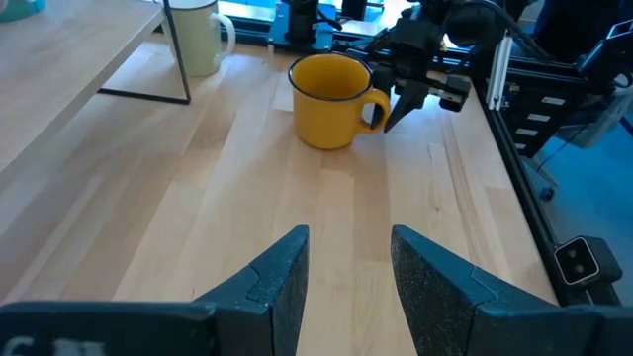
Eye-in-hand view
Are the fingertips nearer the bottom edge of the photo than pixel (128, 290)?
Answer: No.
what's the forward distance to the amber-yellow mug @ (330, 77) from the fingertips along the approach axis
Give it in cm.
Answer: It's 40.5 cm.
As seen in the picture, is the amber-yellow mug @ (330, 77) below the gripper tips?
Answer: No.
